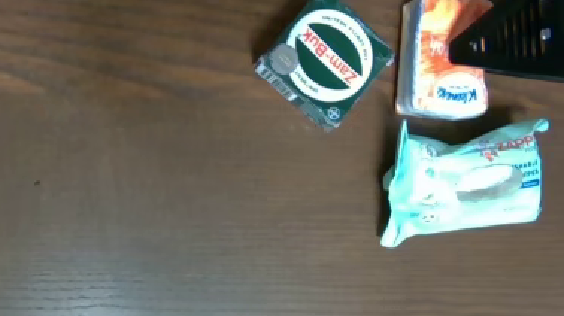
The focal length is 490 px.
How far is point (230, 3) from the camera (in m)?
0.310
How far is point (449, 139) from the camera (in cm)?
33.7
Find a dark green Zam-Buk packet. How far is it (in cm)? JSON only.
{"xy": [320, 66], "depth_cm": 29.7}
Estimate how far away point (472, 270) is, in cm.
34.7
